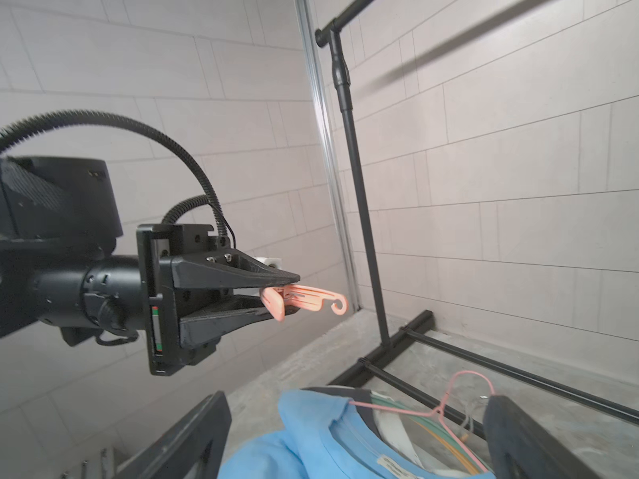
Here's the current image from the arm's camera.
* **approach-axis distance from the fingertips to the coral clothespin at (310,302):** 10.2 centimetres.
* **the coral clothespin at (310,302) L/R of the jaws:** Left.
